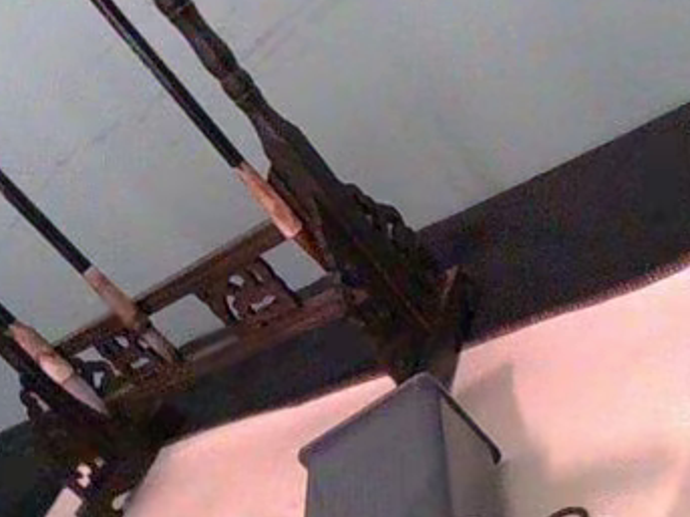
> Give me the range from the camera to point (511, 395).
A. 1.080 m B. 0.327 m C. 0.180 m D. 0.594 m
B
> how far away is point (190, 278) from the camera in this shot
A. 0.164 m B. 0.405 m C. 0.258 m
B
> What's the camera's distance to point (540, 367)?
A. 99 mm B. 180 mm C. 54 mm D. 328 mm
D
